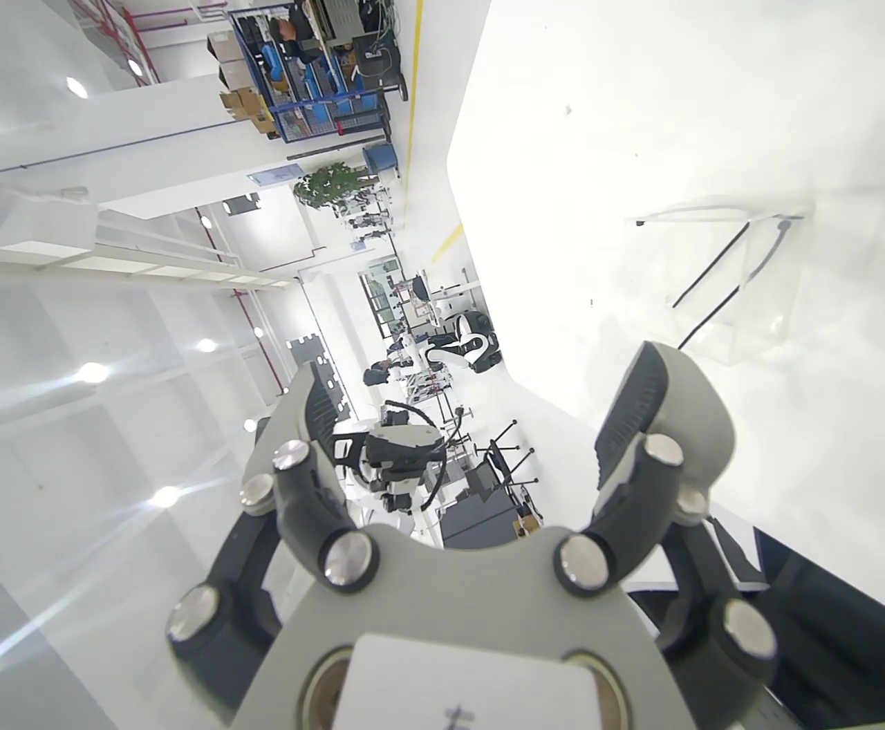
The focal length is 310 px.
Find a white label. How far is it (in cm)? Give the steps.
Pixel: (401, 683)
Edges: (345, 682), (594, 682)
Size in pixels = 594 - 345 = 249 px
Real size ~ 3.6 cm
Depth = focal length * real size / size in pixels = 310 * 3.6 / 249 = 4.5 cm
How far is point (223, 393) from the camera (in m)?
5.50
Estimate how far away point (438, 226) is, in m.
4.05
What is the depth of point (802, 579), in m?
0.51
